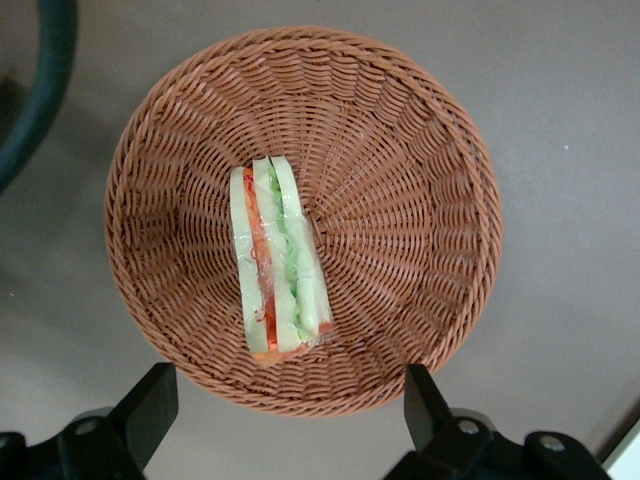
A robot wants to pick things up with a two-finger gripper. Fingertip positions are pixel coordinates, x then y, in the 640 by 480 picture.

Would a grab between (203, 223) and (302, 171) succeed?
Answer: No

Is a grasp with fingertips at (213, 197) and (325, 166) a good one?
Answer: No

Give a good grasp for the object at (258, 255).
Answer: [[228, 325], [342, 270]]

